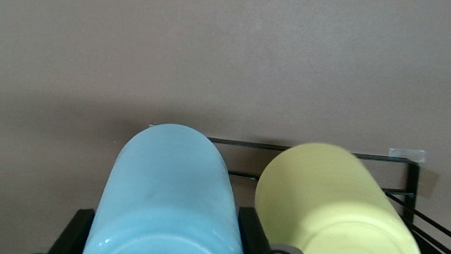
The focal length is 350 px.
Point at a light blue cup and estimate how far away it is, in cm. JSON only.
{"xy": [162, 213], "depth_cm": 12.0}
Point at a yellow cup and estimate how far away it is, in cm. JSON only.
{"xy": [338, 219], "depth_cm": 15.7}
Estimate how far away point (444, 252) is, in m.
0.303
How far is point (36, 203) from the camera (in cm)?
31.6
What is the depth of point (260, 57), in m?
0.303
